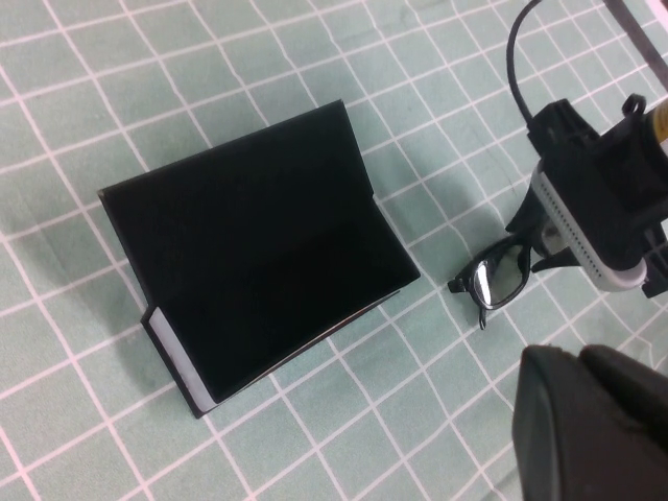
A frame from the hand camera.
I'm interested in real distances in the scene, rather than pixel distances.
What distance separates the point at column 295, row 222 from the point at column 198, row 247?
6 centimeters
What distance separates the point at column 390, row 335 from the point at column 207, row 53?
24 centimeters
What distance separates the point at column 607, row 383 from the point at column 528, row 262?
39 centimeters
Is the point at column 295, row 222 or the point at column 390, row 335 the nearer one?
the point at column 295, row 222
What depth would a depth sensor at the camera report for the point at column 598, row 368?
10 centimeters
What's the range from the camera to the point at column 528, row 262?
47 centimeters
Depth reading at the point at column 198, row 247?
35 centimeters
